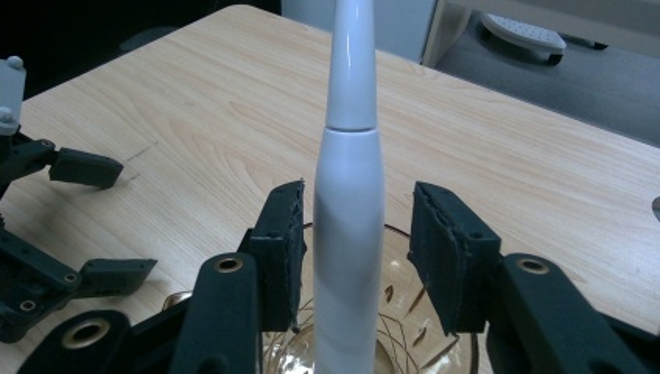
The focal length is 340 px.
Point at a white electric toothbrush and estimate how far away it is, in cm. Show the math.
Location: (349, 192)
Edge pixels: (316, 187), (383, 187)
Size in pixels = 383 − 316 = 67 px
Physical size ≈ 1.8 cm
Distance = focal length × physical size / size in pixels = 340 × 1.8 / 67 = 9.1 cm
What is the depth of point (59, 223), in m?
0.241
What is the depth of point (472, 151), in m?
0.305
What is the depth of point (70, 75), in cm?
123.3
